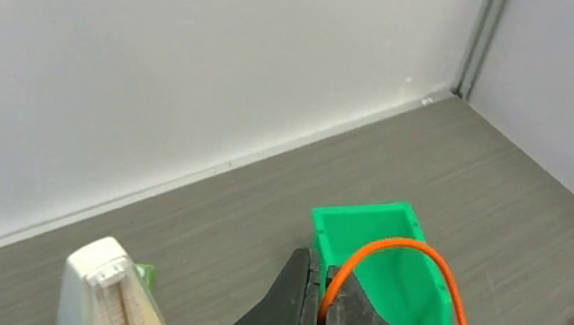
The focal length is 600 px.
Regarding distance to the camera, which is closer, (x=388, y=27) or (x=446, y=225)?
(x=446, y=225)

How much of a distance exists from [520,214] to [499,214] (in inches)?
1.27

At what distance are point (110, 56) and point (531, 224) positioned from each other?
58.0 centimetres

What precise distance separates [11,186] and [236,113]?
0.281m

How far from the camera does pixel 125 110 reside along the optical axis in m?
0.708

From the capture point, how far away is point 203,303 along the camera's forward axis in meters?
0.666

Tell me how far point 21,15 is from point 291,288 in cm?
54.9

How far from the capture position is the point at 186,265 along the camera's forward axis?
70.3cm

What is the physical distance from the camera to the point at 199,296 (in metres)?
0.672

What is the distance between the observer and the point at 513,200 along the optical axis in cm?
83.8

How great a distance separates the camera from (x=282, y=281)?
11.9 cm

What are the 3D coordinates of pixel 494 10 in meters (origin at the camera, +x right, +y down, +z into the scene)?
(0.330, -0.241, 0.944)

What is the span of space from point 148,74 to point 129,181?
0.154m

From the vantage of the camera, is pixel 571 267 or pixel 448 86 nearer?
pixel 571 267

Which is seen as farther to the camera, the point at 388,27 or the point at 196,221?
the point at 388,27

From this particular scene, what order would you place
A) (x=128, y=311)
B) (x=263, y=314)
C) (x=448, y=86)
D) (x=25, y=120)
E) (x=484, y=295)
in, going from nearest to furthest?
(x=263, y=314), (x=128, y=311), (x=25, y=120), (x=484, y=295), (x=448, y=86)

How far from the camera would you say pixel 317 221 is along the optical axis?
0.667m

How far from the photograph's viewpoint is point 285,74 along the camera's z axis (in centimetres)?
81.0

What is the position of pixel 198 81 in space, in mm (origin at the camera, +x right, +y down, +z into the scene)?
(-105, -96, 738)

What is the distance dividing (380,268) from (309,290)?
0.626 metres

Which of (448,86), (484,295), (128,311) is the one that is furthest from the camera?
(448,86)

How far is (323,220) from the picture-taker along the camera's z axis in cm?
67.2

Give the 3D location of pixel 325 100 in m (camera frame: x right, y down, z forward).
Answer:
(0.059, -0.089, 0.886)
